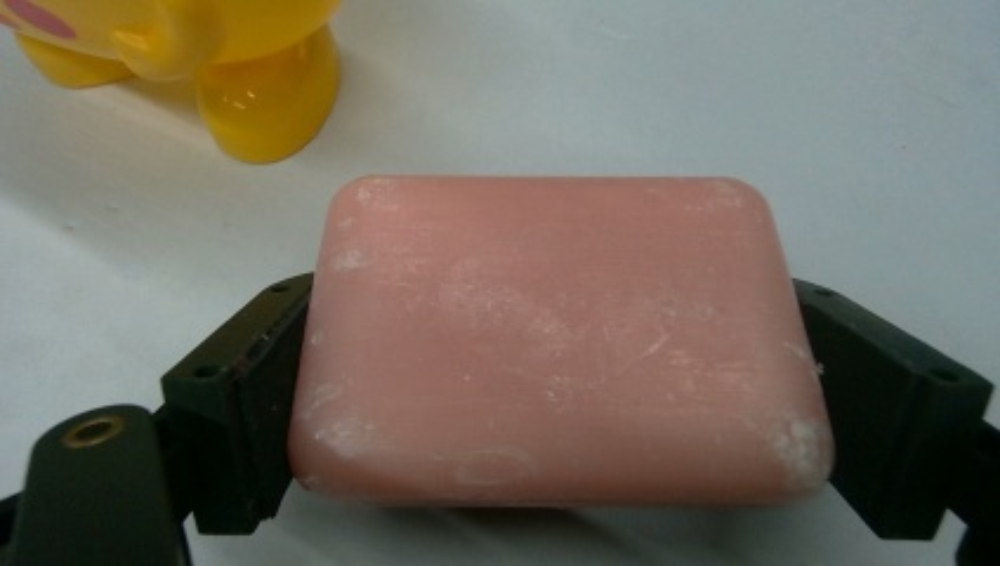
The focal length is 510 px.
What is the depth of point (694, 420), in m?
0.062
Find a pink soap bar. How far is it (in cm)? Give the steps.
Position in the image: (557, 359)
Endpoints: (306, 340), (808, 344)
Size in pixels = sqrt((808 - 306)^2 + (344 - 340)^2) = 502 px
Real size ≈ 6.8 cm
Distance from the camera = focal length * real size / size in pixels = 510 * 6.8 / 502 = 6.9 cm
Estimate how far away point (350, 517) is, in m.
0.092
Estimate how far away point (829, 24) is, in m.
0.149
